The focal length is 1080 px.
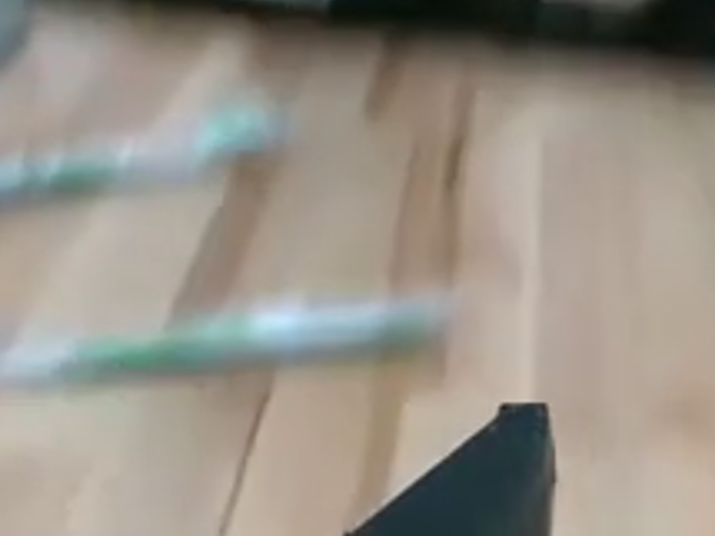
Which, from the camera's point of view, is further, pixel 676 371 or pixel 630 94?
pixel 630 94

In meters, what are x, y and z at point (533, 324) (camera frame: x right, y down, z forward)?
(0.067, 0.021, 0.401)

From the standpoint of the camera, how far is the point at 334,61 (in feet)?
1.872

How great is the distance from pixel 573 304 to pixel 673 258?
0.057 meters

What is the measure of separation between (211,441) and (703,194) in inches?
9.88

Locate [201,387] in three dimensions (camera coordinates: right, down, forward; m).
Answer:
(-0.049, 0.039, 0.372)

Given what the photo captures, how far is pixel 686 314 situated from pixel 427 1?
26.8cm

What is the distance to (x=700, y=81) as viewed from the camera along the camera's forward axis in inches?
22.31

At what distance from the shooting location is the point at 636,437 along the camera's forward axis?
353 mm

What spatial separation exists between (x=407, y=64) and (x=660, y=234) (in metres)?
0.183

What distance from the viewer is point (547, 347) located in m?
0.390

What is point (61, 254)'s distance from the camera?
1.417ft

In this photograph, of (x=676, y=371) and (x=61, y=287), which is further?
(x=61, y=287)

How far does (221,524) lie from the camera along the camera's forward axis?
32.6cm

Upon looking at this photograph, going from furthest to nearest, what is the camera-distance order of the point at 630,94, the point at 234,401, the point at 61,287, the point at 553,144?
the point at 630,94 → the point at 553,144 → the point at 61,287 → the point at 234,401

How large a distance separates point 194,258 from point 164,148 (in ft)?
0.268

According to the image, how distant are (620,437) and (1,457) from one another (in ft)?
0.625

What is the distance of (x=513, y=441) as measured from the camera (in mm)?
98

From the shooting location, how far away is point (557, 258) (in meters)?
0.435

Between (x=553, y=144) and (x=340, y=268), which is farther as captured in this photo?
(x=553, y=144)

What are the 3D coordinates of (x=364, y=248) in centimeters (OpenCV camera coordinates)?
(0.5, -0.8, 43.9)

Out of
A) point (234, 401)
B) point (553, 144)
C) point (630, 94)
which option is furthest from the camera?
point (630, 94)

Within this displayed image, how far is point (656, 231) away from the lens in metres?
0.452
